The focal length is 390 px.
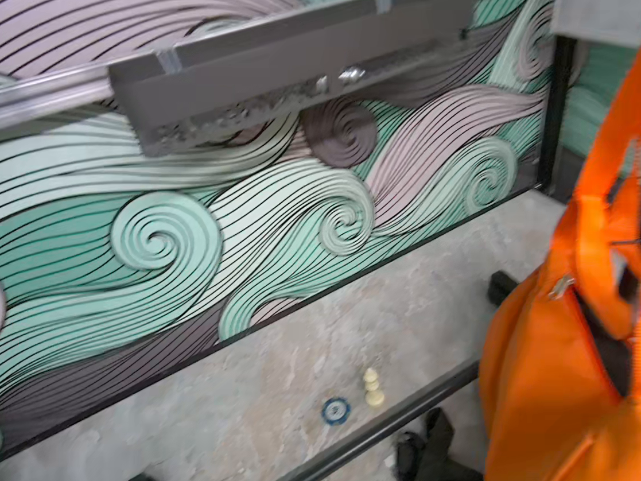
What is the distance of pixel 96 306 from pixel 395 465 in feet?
1.529

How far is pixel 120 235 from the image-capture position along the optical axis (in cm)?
57.2

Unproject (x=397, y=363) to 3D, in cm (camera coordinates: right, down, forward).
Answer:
(11.6, 17.2, 54.6)

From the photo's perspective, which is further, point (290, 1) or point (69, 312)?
point (69, 312)

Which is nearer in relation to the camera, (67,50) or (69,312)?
(67,50)

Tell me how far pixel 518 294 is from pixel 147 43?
1.655 feet

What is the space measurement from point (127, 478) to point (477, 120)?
0.779 m

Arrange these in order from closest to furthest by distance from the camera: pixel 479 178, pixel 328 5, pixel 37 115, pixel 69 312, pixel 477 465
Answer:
pixel 477 465
pixel 37 115
pixel 328 5
pixel 69 312
pixel 479 178

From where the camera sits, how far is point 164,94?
374mm

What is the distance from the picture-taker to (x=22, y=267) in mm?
540

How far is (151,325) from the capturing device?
638mm

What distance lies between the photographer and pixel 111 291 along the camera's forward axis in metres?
0.595

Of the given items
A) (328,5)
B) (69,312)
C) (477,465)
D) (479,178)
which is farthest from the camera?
(479,178)

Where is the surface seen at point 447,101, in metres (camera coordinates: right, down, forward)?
(0.229, -0.228, 0.689)

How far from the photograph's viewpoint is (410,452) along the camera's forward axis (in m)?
0.422

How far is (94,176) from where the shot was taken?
0.532 meters

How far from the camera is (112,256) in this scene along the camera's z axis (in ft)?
1.893

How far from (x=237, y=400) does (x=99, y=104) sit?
39.1cm

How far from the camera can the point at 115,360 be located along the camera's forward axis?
24.97 inches

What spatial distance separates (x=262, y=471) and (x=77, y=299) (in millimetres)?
341

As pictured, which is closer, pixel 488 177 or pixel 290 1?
pixel 290 1

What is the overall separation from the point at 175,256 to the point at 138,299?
0.083 m

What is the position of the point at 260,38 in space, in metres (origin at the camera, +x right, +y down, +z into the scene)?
(-0.066, -0.221, 0.503)
